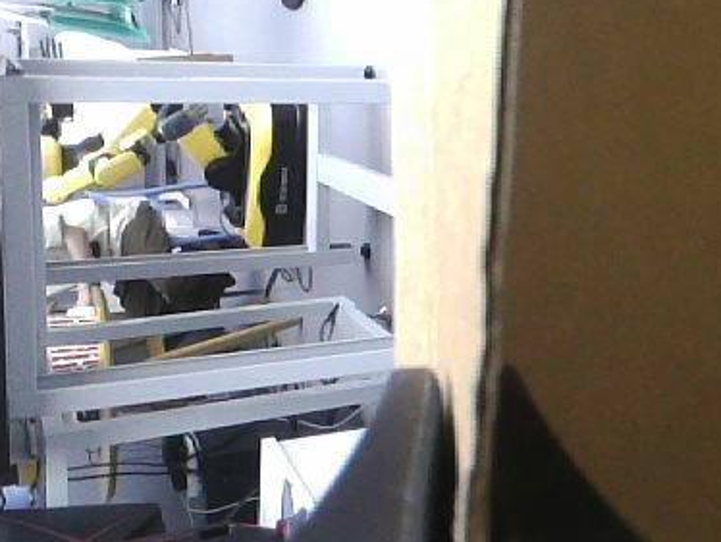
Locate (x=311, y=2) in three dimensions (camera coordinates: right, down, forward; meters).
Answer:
(-0.158, -0.855, 3.007)

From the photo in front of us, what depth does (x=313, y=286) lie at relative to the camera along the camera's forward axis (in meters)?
3.117

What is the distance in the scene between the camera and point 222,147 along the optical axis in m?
3.252

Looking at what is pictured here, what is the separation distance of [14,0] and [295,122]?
3.435 ft

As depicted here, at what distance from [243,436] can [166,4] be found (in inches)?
104.89

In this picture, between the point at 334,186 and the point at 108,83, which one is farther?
the point at 334,186

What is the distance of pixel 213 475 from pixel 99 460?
0.867ft

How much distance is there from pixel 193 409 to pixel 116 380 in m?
0.222

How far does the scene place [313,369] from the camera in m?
2.086

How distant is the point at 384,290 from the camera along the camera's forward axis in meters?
2.764

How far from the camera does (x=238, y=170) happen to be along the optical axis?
3.235 m

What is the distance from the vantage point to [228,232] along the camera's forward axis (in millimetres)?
3409

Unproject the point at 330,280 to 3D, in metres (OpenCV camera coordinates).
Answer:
(-0.095, 0.030, 3.097)

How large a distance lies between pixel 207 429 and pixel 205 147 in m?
1.389

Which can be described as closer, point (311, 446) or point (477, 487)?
point (477, 487)

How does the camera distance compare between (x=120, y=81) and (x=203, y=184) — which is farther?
(x=203, y=184)

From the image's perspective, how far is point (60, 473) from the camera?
1963 millimetres

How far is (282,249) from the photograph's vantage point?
9.996ft

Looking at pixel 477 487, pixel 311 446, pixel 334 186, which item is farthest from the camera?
pixel 334 186

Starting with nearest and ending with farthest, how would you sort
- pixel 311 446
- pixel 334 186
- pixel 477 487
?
pixel 477 487 → pixel 311 446 → pixel 334 186

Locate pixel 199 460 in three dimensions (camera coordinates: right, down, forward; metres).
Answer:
(-0.354, 0.418, 2.226)

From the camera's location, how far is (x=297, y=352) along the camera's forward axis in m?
2.101

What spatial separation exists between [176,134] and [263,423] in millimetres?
1263
